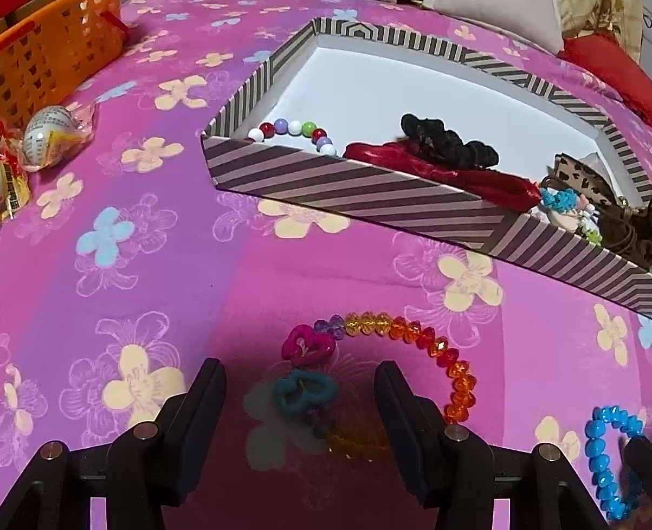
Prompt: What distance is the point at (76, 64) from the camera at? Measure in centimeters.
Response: 24.8 centimeters.

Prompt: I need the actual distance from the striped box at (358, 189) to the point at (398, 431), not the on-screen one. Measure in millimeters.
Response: 102 millimeters.

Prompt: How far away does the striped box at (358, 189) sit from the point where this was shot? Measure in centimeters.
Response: 14.9 centimeters.

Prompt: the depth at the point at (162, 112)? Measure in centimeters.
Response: 21.6 centimeters.

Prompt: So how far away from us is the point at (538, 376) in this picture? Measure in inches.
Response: 5.0 inches.

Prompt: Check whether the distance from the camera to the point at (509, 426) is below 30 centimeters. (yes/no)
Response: Yes.

